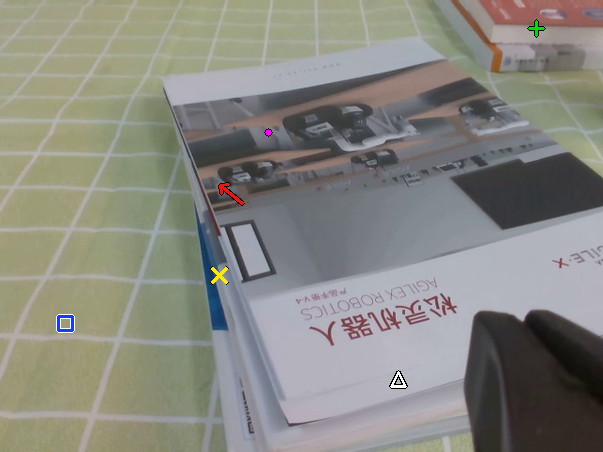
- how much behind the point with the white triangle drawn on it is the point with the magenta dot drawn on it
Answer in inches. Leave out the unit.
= 6.1
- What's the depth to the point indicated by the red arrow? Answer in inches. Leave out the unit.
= 12.8
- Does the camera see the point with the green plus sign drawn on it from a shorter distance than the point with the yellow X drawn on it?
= No
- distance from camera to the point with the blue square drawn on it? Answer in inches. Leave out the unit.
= 11.5
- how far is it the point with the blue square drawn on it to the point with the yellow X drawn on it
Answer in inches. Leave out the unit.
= 3.3
